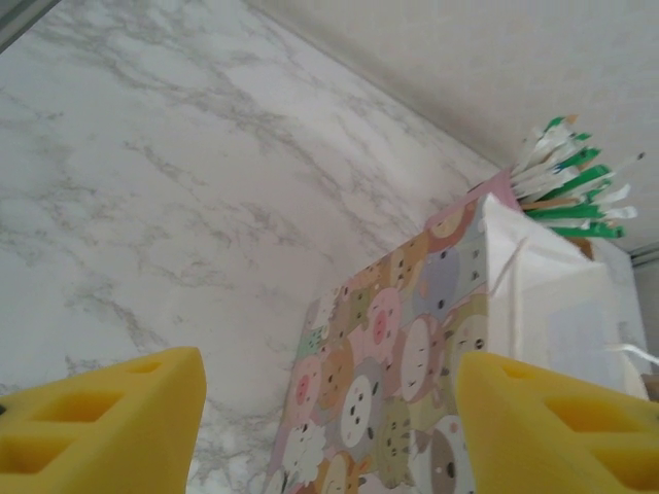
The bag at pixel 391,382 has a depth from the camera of 26.7 cm.
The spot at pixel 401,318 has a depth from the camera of 28.4 cm.
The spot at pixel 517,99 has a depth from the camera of 67.2 cm.
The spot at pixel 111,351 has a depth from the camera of 35.6 cm.
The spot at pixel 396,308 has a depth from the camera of 29.5 cm.
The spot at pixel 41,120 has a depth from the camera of 40.2 cm.
